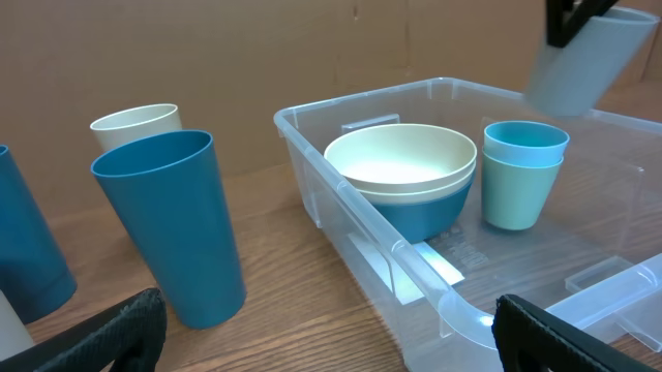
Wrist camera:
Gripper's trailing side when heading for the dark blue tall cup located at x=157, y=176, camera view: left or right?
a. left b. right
b.

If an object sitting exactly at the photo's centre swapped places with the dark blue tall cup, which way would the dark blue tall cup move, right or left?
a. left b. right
b.

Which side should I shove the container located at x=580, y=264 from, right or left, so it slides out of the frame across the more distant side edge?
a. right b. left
a.

